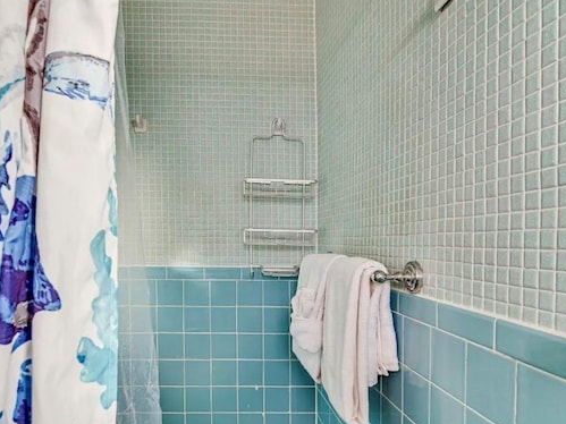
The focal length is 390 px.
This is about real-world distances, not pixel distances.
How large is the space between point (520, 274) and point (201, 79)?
5.07 feet

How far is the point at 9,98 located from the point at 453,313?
0.80 metres

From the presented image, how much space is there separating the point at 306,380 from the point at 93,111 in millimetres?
1641

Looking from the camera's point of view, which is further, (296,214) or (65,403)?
(296,214)

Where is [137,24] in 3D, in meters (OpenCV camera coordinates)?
(-0.67, -0.86, 1.75)

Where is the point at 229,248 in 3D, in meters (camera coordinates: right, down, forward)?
(-0.25, 0.17, 1.78)

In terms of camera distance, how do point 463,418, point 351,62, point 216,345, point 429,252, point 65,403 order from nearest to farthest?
1. point 65,403
2. point 463,418
3. point 429,252
4. point 351,62
5. point 216,345

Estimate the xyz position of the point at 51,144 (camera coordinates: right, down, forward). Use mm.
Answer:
(-257, -75, 421)

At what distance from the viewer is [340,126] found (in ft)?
4.93

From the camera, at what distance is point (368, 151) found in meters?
1.24

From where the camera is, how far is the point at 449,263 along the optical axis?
80 cm

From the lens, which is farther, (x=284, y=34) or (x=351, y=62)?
(x=284, y=34)

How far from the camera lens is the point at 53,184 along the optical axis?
420 millimetres

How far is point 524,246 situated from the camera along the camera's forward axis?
2.00 ft

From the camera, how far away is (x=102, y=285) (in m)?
0.45

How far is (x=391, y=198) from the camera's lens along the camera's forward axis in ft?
3.54

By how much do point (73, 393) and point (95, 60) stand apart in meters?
0.38

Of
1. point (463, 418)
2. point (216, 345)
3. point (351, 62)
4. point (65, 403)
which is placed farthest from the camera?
point (216, 345)

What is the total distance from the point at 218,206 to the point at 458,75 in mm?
1213

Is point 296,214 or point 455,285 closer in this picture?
point 455,285

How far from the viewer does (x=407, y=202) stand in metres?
0.99

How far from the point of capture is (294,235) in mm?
1805

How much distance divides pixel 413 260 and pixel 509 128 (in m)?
0.40
